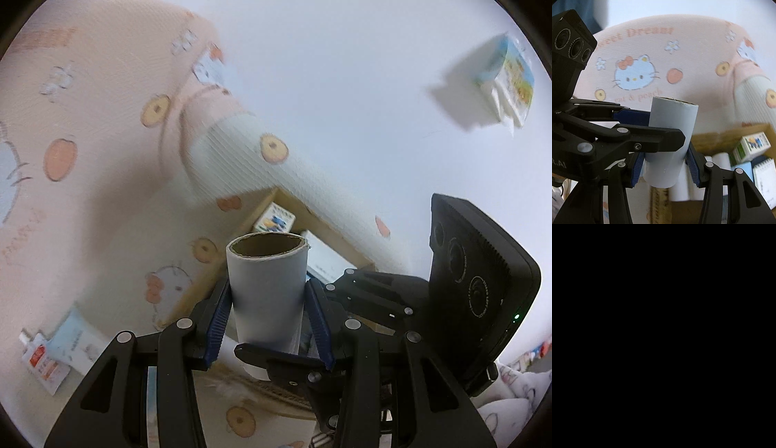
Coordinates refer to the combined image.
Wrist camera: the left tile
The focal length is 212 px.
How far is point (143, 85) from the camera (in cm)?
26.1
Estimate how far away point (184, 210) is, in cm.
43.1
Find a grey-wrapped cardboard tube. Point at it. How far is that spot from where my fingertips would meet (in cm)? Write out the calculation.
Where the fingertips would meet: at (272, 285), depth ≈ 13.1 cm
Grey-wrapped cardboard tube: at (267, 293), depth ≈ 10.5 cm
Ahead = object depth − fingertip depth = 10.5 − 13.1 = -2.6 cm
Right of the fingertips ≈ -0.3 cm
Down from the fingertips ≈ -0.3 cm
Distance = √(ahead² + right² + down²) = √((-2.6)² + (-0.3)² + (-0.3)²) = 2.6 cm
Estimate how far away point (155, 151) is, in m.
0.36
